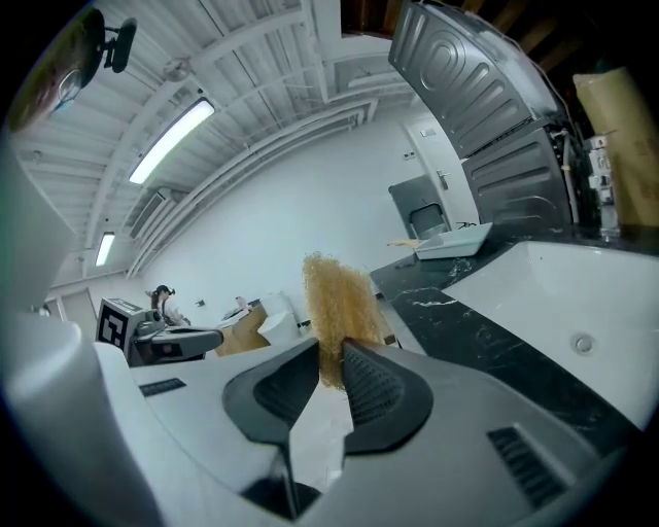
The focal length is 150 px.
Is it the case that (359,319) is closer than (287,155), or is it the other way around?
(359,319)

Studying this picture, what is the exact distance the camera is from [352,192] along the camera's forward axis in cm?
205.7

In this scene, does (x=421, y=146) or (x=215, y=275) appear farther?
(x=215, y=275)

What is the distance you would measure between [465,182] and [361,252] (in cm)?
212.5

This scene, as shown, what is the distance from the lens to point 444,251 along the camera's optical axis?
1.178 feet

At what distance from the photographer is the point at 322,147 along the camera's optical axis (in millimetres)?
1993

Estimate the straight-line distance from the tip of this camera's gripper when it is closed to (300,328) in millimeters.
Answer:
2402

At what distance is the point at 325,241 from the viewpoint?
2.17 meters

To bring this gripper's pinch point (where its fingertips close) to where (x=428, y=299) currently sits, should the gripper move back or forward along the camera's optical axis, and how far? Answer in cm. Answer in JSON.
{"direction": "forward", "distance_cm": 13.2}

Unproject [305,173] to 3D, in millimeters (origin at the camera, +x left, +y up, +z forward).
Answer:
(381, 1296, 2061)

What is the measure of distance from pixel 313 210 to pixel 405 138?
1830 millimetres

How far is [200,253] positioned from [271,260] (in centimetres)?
149.0

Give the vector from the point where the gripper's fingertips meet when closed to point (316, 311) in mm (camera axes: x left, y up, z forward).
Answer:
(4, 18, 0)

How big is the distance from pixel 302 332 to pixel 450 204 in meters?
3.02

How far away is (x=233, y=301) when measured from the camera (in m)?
2.42

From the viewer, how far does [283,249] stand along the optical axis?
2.23 metres

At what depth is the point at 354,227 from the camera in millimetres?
2122

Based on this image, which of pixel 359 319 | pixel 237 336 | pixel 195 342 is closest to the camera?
pixel 359 319

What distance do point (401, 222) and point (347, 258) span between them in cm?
92.7

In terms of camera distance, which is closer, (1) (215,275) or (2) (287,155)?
(2) (287,155)

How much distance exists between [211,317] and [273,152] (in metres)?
3.13

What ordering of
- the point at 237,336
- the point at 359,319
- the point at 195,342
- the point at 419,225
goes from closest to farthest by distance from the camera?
the point at 359,319, the point at 195,342, the point at 237,336, the point at 419,225

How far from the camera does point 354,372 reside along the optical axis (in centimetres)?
8.9

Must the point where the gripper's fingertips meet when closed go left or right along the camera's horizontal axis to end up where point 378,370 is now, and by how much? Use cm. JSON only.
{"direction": "right", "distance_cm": 3.1}

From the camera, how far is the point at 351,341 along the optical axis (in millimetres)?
99

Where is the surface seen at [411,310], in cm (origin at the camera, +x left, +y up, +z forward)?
(-13.1, -7.9, 23.4)

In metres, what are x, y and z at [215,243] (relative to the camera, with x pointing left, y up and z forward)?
(1.981, 0.329, 2.294)
